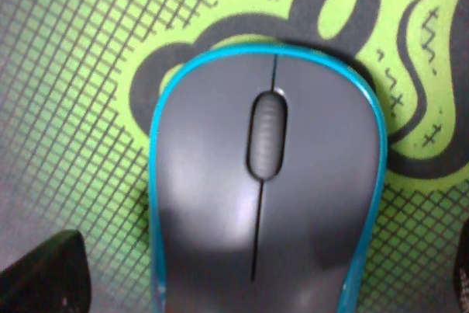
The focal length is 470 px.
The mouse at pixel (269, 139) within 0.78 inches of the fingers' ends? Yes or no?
no

